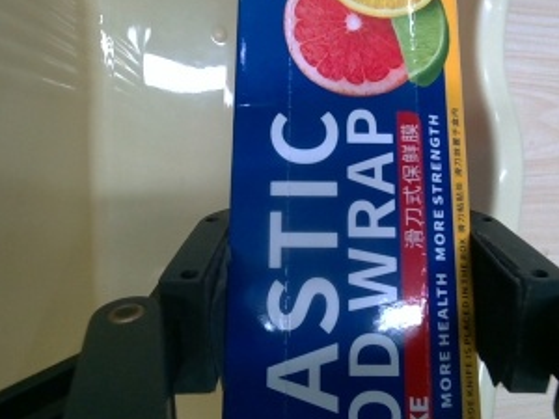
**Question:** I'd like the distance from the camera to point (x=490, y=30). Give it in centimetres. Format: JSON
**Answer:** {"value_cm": 11.1}

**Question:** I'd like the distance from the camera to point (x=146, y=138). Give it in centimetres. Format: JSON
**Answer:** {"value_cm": 23.4}

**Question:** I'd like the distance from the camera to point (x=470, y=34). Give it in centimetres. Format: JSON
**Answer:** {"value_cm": 10.5}

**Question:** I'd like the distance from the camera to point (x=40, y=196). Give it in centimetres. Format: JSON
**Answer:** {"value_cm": 17.3}

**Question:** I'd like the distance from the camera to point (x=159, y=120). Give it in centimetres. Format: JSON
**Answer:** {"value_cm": 23.4}

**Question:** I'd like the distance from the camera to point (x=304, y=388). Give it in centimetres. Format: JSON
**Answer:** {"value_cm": 7.9}

